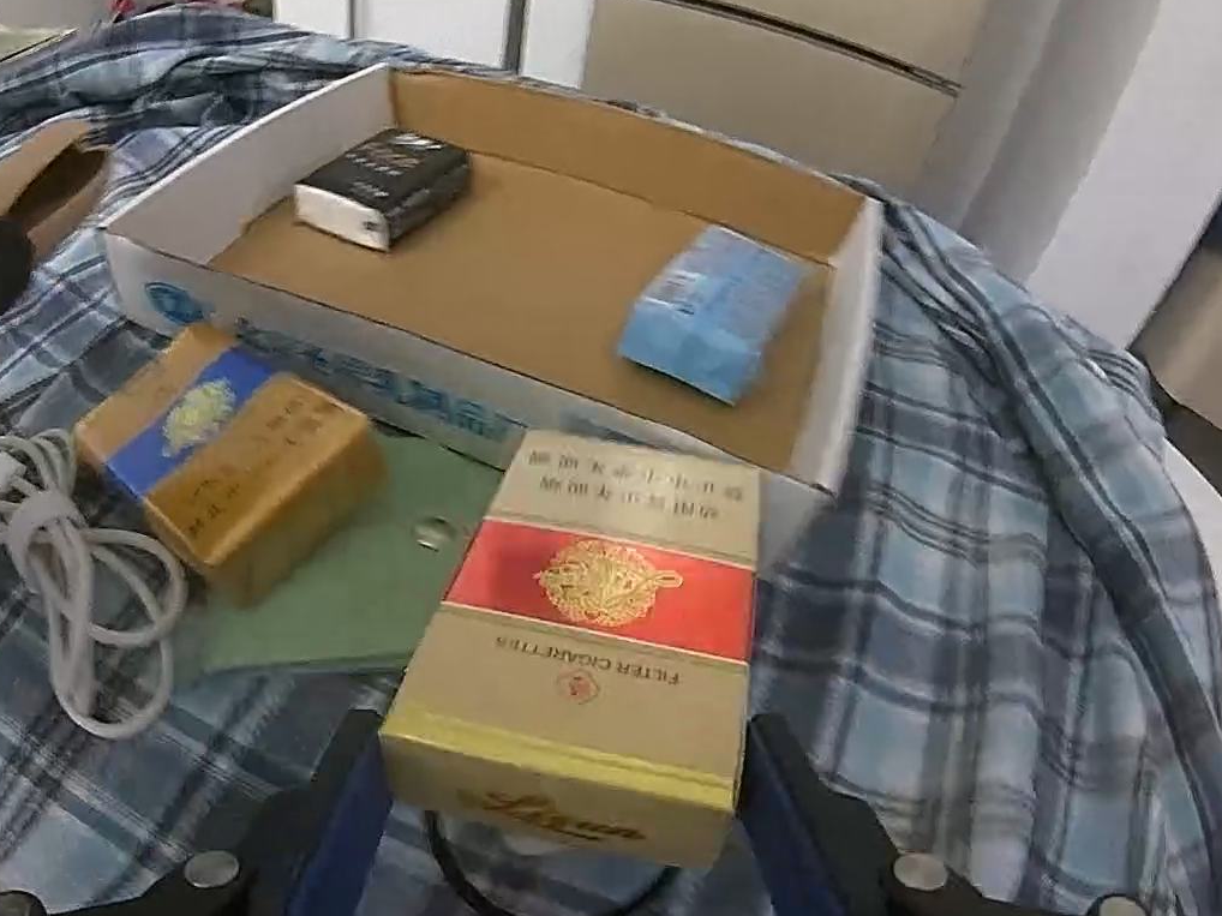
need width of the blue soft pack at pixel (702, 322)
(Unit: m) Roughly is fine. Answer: Probably around 0.04 m.
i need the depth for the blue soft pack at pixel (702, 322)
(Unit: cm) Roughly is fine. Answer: It's 22 cm away.
